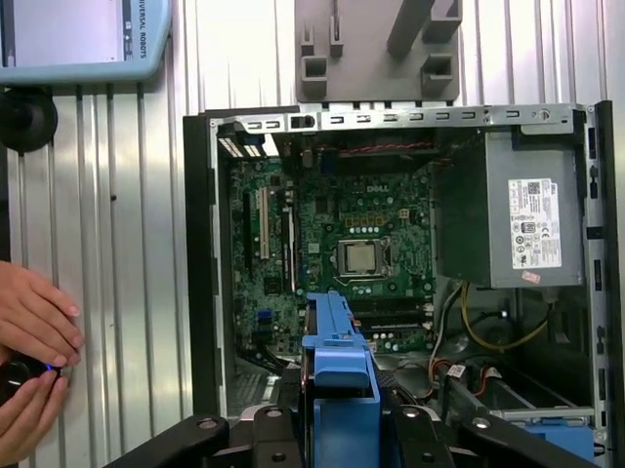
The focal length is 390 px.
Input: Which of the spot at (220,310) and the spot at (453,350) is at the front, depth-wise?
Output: The spot at (220,310) is closer to the camera.
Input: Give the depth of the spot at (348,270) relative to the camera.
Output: Approximately 47.5 centimetres.
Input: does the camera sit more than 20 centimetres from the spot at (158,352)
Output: yes
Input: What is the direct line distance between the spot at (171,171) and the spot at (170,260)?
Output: Around 11.7 centimetres, point to point.
